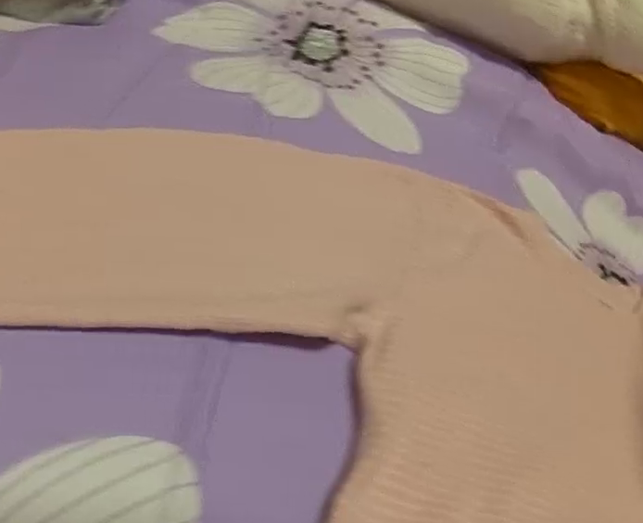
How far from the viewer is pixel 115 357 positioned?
19.3 centimetres

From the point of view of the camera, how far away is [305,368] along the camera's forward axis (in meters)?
0.23

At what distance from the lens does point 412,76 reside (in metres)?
0.47

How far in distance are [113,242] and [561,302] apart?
27.5cm

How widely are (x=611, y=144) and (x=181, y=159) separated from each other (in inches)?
16.51

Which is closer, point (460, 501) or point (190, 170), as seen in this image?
point (460, 501)

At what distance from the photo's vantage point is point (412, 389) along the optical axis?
23.9cm

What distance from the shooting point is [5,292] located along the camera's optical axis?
19.0cm

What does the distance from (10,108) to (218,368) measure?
202 mm

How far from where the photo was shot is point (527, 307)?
32.8cm

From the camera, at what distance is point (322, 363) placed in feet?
0.76

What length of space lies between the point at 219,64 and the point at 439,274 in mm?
221

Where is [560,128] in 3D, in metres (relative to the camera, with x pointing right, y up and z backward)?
(0.218, 0.133, -0.486)

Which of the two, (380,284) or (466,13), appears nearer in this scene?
(380,284)

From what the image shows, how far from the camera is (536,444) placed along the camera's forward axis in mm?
252

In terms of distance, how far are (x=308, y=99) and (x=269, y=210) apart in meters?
0.15

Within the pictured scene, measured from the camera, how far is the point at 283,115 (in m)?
0.37

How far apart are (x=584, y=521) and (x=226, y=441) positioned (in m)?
0.17

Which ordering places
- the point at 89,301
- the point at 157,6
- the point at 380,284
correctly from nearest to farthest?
the point at 89,301 < the point at 380,284 < the point at 157,6

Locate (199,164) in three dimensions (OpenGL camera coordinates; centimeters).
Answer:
(-6.2, 5.3, -29.6)

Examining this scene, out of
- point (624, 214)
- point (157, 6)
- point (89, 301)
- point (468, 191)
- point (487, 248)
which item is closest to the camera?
point (89, 301)

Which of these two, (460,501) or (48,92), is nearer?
(460,501)

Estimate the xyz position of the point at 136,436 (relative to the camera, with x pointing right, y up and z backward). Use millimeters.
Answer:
(-60, -56, -173)
